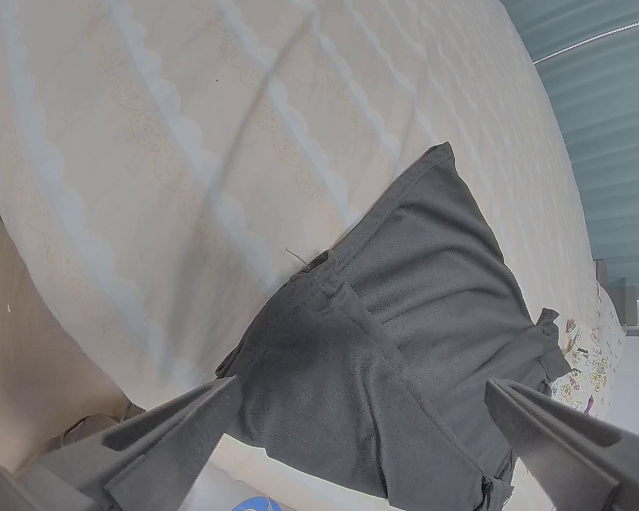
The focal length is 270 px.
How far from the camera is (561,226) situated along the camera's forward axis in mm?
568

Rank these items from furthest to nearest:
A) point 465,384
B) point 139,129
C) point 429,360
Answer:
1. point 465,384
2. point 429,360
3. point 139,129

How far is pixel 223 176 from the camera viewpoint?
0.512 ft

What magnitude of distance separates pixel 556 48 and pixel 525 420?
1.69 m

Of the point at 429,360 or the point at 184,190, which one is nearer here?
the point at 184,190

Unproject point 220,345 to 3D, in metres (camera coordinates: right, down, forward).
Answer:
(-0.059, 0.052, 0.149)

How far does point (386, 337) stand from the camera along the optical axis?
0.641 ft

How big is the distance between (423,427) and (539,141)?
76.1 cm

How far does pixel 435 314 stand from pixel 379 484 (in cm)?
16.5

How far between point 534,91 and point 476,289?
2.876 ft

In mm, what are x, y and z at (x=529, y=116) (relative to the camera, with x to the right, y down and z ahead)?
(543, -376, 516)

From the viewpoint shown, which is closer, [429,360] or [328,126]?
[328,126]

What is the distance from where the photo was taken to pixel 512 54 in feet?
1.82

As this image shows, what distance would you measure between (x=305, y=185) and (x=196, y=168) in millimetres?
73

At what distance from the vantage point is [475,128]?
1.070 feet

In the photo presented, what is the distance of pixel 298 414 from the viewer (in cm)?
15.7

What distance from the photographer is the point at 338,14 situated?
217 millimetres

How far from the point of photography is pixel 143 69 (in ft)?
0.43

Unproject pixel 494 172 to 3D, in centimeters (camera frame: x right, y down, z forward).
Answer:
(26.6, -13.0, 34.3)

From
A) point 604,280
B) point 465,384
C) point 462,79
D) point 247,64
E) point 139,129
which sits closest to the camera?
point 139,129

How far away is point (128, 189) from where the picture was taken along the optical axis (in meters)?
0.13

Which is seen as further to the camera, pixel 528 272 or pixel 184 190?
pixel 528 272

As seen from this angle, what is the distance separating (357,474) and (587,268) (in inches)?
52.16
